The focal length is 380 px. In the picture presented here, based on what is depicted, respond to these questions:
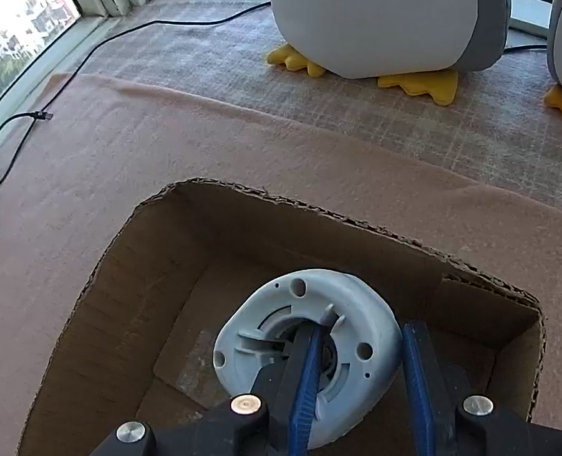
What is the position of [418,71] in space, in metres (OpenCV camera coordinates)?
(0.088, -0.107, 0.233)

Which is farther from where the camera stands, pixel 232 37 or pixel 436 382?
pixel 232 37

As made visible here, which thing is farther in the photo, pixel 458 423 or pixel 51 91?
pixel 51 91

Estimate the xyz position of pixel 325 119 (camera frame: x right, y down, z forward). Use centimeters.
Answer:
(2.8, -7.3, 25.0)

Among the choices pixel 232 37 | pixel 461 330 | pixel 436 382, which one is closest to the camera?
pixel 436 382

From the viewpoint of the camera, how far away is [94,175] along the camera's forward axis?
29.3cm

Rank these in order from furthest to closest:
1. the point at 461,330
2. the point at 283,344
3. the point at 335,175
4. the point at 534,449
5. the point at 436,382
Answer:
1. the point at 335,175
2. the point at 461,330
3. the point at 283,344
4. the point at 436,382
5. the point at 534,449

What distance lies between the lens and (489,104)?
222 millimetres

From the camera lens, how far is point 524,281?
0.523ft

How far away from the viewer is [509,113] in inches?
8.39

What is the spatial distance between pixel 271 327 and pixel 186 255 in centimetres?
8.9

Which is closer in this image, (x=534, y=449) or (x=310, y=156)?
(x=534, y=449)

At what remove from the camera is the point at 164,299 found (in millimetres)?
190

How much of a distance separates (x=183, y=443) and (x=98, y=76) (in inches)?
16.97

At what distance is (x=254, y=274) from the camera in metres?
0.198

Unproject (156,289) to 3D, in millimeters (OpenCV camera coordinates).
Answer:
(-63, 30, 185)

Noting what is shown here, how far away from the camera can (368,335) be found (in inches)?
4.01

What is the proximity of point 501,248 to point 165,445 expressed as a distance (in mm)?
174

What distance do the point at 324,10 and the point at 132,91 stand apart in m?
0.208

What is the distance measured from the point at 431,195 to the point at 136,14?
48.6 centimetres

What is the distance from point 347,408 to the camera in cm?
10.1

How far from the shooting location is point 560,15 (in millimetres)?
161

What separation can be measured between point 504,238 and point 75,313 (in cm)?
20.8
